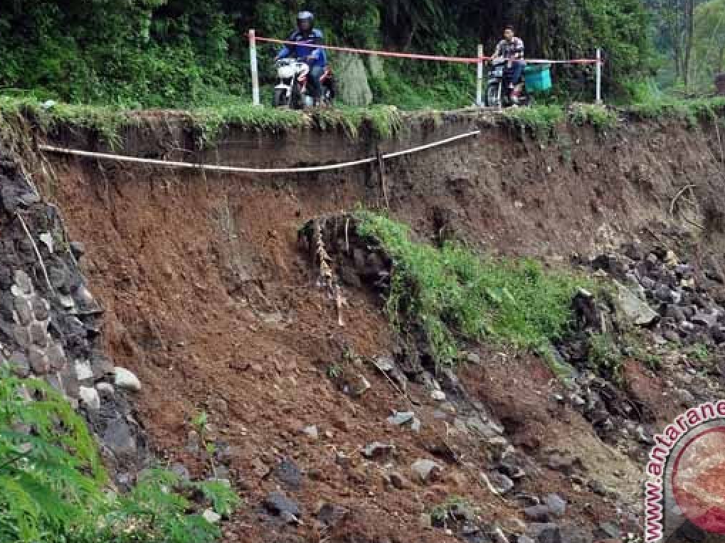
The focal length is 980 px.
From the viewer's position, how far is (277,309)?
8798 mm

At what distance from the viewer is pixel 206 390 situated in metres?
7.28

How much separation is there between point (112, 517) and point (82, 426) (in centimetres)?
136

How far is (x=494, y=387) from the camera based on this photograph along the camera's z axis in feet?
31.5

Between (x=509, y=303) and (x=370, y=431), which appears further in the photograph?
(x=509, y=303)

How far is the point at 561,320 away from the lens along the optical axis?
11.5 meters

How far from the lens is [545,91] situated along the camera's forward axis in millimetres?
20800

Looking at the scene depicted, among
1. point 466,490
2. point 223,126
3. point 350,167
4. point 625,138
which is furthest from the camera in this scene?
point 625,138

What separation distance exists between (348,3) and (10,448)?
15.1 m

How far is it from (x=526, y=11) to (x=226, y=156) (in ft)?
42.4

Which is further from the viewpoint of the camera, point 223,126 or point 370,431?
point 223,126

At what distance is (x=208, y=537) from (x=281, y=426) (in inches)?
79.8

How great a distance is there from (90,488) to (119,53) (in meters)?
10.1

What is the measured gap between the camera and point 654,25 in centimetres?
3458

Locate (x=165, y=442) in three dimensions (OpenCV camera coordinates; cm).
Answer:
(-131, 114, 654)

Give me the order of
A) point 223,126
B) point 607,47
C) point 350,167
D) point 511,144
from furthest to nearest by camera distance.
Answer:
1. point 607,47
2. point 511,144
3. point 350,167
4. point 223,126

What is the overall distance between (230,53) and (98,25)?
11.7 ft

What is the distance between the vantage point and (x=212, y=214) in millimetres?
8939

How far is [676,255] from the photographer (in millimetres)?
16348

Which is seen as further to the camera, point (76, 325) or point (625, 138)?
point (625, 138)

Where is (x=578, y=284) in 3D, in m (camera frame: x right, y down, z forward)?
(2.82, 0.17, 12.69)

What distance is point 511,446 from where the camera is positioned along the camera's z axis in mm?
8951

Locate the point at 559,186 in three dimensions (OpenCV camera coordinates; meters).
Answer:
(3.09, -1.33, 15.27)
